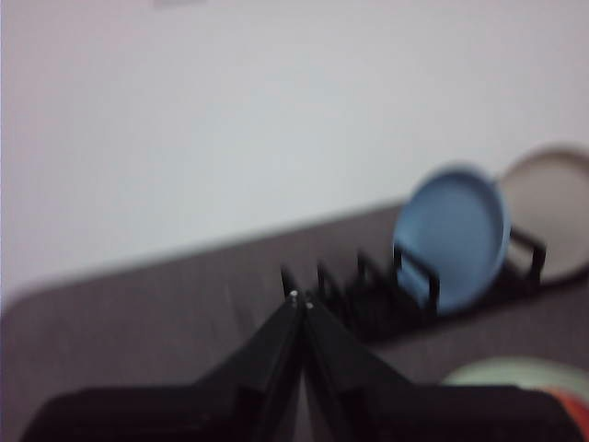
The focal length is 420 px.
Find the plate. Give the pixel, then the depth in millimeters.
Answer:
[515,373], 438 millimeters

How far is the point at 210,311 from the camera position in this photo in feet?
2.125

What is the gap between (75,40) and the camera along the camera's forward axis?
2.252 feet

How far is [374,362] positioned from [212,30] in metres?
0.758

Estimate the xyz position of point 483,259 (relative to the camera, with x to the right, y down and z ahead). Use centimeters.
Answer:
(21.9, 4.5, 50.4)

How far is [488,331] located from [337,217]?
1.390 ft

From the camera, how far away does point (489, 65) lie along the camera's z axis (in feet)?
2.895

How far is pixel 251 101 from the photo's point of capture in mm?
784

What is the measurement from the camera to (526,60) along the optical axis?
0.900 m

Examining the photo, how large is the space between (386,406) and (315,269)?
667 mm

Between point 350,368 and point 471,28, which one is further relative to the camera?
point 471,28

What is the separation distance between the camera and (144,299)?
69.7 centimetres

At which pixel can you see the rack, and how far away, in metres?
(387, 298), 0.601 metres

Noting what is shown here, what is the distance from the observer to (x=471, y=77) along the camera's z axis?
0.881 meters

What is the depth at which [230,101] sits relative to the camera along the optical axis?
0.775 m

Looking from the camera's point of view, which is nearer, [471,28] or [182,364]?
[182,364]

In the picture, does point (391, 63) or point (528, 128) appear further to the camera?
point (528, 128)

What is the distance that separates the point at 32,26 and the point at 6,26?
38mm

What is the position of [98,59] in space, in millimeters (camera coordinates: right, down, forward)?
(-340, -272, 703)
